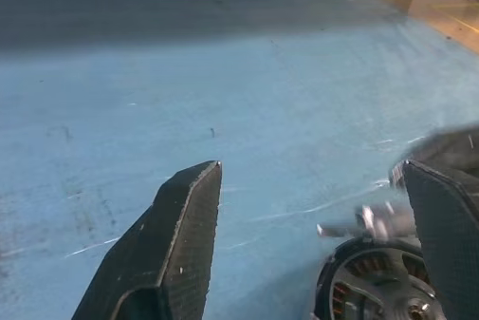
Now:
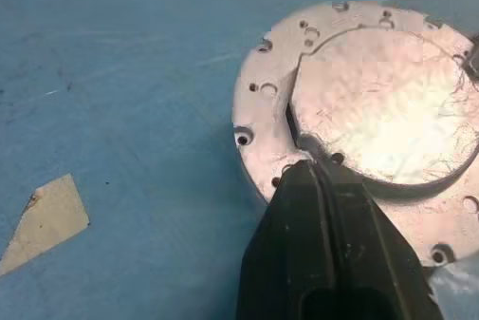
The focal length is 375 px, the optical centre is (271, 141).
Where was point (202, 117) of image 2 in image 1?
[261, 270]
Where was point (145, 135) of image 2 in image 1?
[219, 279]
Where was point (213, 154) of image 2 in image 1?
[268, 304]
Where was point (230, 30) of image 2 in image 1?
[285, 195]
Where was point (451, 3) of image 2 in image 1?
hidden
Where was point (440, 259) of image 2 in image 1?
out of view
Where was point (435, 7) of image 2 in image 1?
hidden
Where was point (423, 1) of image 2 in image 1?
hidden
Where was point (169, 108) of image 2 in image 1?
[238, 259]
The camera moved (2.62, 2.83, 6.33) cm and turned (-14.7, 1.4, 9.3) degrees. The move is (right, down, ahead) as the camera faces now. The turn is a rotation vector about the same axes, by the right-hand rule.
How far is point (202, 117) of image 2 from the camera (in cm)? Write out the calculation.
In image 1: (261, 270)
Lens distortion: small
Without the rotation = (261, 270) rotated by (14.7, -1.4, -9.3) degrees = (265, 170)
Shift in x = 265 - 202 = 63 px
Pixels from centre = 265 - 271 = -6 px
Depth = (focal length * move right - pixels from centre * move ahead) / shift = (375 * 2.62 - (-6) * 6.33) / 63 = (982.5 - (-37.98)) / 63 = 1020.48 / 63 = 16.2 cm
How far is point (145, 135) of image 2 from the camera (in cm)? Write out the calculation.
In image 1: (219, 279)
Lens distortion: small
Without the rotation = (219, 279) rotated by (14.7, -1.4, -9.3) degrees = (227, 185)
Shift in x = 227 - 145 = 82 px
Pixels from centre = 227 - 271 = -44 px
Depth = (focal length * move right - pixels from centre * move ahead) / shift = (375 * 2.62 - (-44) * 6.33) / 82 = (982.5 - (-278.52)) / 82 = 1261.02 / 82 = 15.4 cm
